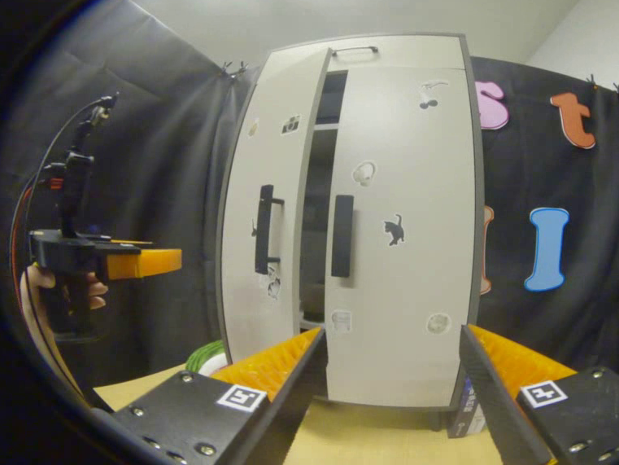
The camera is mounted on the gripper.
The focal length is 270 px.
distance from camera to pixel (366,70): 46.2 centimeters
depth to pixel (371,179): 43.9 centimeters
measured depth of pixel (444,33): 40.0 centimeters
